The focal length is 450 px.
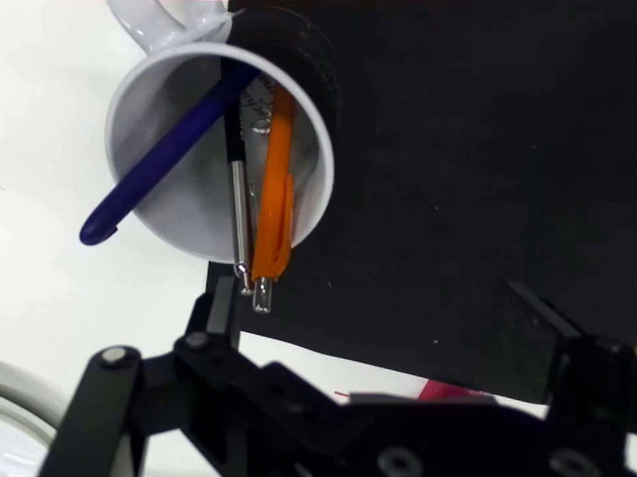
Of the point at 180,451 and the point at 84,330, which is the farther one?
the point at 180,451

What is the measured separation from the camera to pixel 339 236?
0.975ft

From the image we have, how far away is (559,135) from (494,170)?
35mm

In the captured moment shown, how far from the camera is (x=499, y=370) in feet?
1.15

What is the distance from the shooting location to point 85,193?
300mm

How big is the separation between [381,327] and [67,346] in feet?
0.93

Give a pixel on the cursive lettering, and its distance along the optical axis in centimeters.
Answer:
(255, 100), 24.3 centimeters

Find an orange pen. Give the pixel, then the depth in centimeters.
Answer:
(275, 188), 18.5 centimeters

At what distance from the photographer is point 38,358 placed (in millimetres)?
408

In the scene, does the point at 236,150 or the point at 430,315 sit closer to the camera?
the point at 236,150

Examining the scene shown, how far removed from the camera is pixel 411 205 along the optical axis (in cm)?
28.0

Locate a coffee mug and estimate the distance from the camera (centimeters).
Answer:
(187, 222), 20.7 centimeters

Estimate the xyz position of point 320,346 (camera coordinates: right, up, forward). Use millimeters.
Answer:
(1, -85, 356)

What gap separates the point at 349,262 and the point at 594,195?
0.14 metres

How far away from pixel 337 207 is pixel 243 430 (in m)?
0.20

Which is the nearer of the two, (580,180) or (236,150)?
(236,150)

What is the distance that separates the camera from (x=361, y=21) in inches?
8.93

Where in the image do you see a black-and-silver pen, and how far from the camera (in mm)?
(239, 195), 197 mm

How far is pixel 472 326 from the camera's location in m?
0.33

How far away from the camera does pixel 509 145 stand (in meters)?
0.26

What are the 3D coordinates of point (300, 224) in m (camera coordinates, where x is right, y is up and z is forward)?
(-0.007, 0.005, 0.183)
